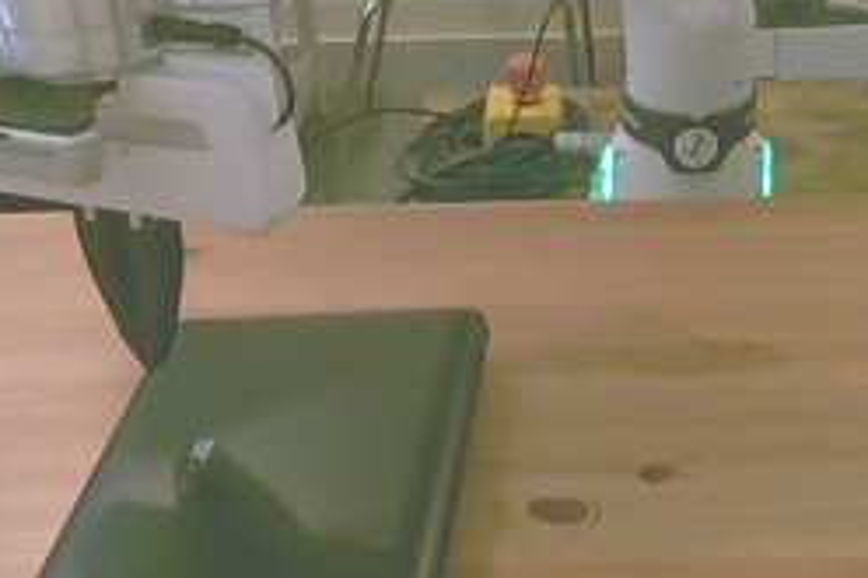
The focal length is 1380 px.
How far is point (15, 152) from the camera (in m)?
0.68
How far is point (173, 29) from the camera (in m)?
0.62
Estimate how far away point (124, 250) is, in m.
0.69
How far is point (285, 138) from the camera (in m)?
0.64
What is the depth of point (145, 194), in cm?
65.7
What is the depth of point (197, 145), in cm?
63.1
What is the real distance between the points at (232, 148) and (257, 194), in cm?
2.4
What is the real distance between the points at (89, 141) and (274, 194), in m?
0.10
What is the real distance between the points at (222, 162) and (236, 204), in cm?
2.1
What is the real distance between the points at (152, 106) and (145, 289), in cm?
11.2
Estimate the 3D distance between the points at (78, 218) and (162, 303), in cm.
6.1
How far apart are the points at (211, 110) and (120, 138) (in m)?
0.06
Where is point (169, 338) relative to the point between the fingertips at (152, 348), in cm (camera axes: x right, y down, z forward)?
1.0, -0.6, -0.2
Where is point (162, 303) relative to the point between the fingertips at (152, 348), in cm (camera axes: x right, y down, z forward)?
1.1, -2.4, -2.2
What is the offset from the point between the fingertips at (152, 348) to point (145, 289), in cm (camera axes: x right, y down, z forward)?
0.6, -3.2, -3.8
